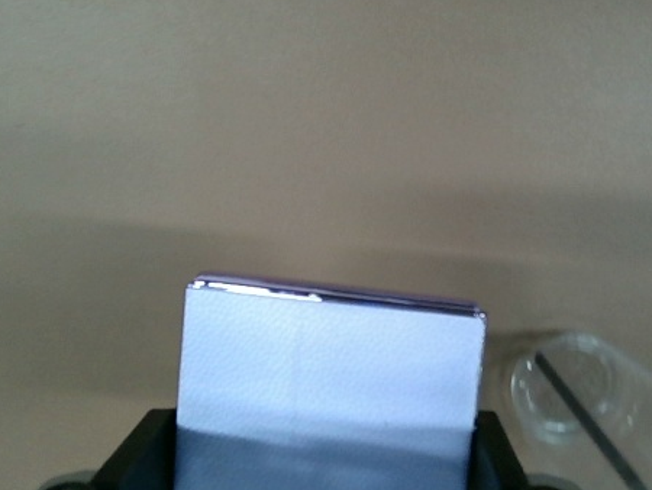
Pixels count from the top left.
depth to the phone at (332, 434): 14cm.
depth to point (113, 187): 28cm.
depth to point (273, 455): 14cm.
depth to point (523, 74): 26cm.
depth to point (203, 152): 27cm.
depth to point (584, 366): 29cm.
